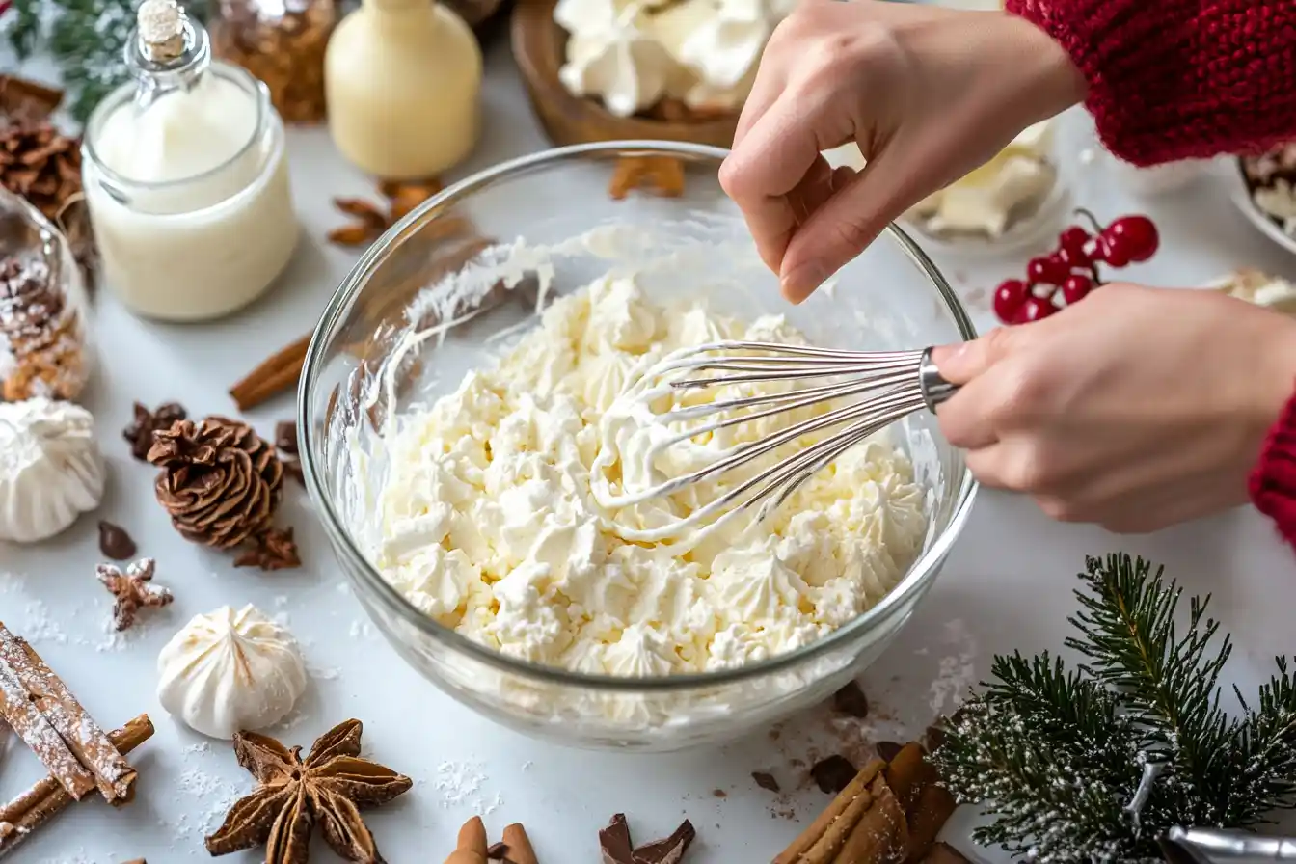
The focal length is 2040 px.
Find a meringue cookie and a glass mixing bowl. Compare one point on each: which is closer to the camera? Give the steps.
Meringue cookie: pixel (230, 672), depth ≈ 71.3 cm
Glass mixing bowl: pixel (490, 302), depth ≈ 81.5 cm
Compare the depths: 71.3 < 81.5
Closer: meringue cookie
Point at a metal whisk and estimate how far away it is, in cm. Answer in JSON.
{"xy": [779, 364], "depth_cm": 71.8}
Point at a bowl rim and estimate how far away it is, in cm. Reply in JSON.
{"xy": [535, 668], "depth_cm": 63.6}
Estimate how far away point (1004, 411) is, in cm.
61.0
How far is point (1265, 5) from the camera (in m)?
0.695
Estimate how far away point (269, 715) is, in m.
0.725
